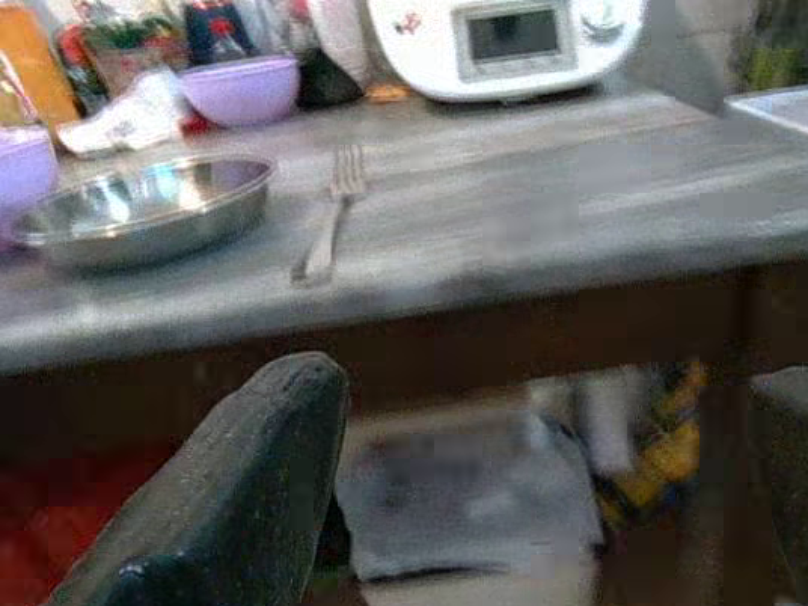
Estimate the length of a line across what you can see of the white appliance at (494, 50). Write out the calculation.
Real size ≈ 24.8 cm
Endpoints: (385, 50), (630, 50)
Size in the image = 630 - 385 = 245 px
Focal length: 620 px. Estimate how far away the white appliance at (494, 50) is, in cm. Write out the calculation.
Distance from the camera = focal length × real size / size in the image = 620 × 24.8 / 245 = 62.8 cm
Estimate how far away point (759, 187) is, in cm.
33.5
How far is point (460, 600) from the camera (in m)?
0.799
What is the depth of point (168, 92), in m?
0.739
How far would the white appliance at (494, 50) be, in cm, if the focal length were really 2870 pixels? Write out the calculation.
Distance from the camera = focal length × real size / size in the image = 2870 × 24.8 / 245 = 290.5 cm
